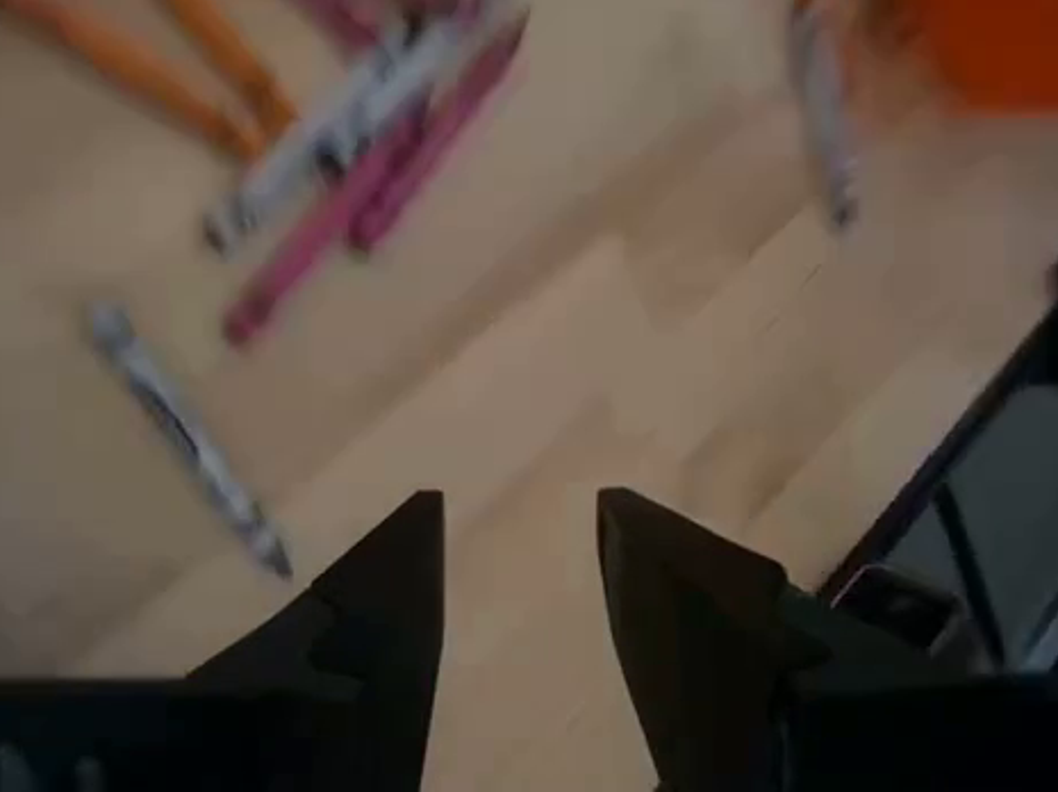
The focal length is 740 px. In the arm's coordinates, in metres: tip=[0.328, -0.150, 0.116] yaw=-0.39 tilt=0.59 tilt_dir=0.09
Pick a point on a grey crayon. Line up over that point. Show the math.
Grey crayon: pixel (110, 326)
Going straight down, the gripper lands at: (289, 424)
Gap right in the picture ≈ -0.045 m
Gap up in the picture ≈ 0.029 m
Picture right, in the arm's axes = (cos(yaw), sin(yaw)) = (cos(-0.39), sin(-0.39)) = (0.925, -0.380)
Picture up, in the arm's axes = (-sin(yaw), cos(yaw)) = (0.380, 0.925)
Move = gap right * picture right + gap up * picture up = -0.045 * (0.925, -0.380) + 0.029 * (0.380, 0.925) = (-0.031, 0.044) m
Target = tip + move = (0.328, -0.150) + (-0.031, 0.044) = (0.297, -0.106) m
Distance to move = sqrt((-0.031)^2 + 0.044^2) = 0.054 m
Already lined up (within 0.02 m)? 0.054 >= 0.02, so no
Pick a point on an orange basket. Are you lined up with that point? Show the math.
Orange basket: pixel (1045, 42)
Going straight down, the gripper lands at: (289, 424)
Gap right in the picture ≈ 0.291 m
Gap up in the picture ≈ 0.139 m
Picture right, in the arm's axes = (cos(yaw), sin(yaw)) = (cos(-0.39), sin(-0.39)) = (0.925, -0.380)
Picture up, in the arm's axes = (-sin(yaw), cos(yaw)) = (0.380, 0.925)
Move = gap right * picture right + gap up * picture up = 0.291 * (0.925, -0.380) + 0.139 * (0.380, 0.925) = (0.322, 0.018) m
Target = tip + move = (0.328, -0.150) + (0.322, 0.018) = (0.650, -0.132) m
Distance to move = sqrt(0.322^2 + 0.018^2) = 0.323 m
Lined up (within 0.02 m)? 0.323 >= 0.02, so no
